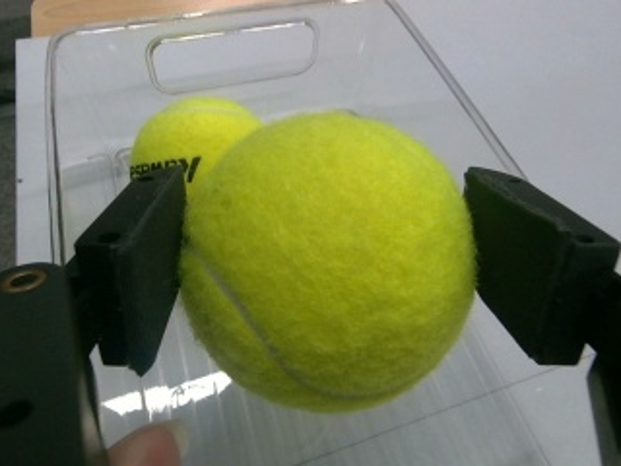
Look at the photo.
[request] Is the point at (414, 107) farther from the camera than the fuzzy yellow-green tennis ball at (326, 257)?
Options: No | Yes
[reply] Yes
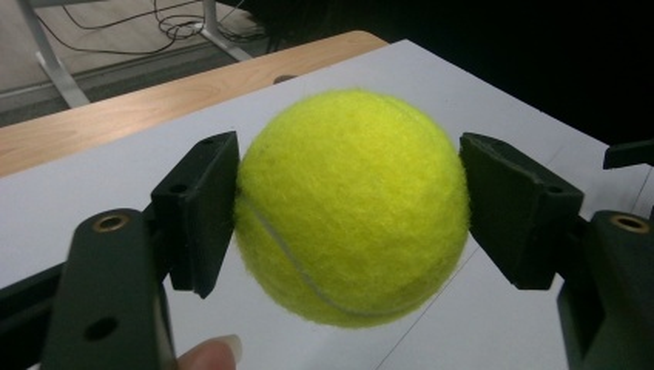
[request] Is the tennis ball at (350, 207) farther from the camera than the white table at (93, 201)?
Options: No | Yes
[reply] No
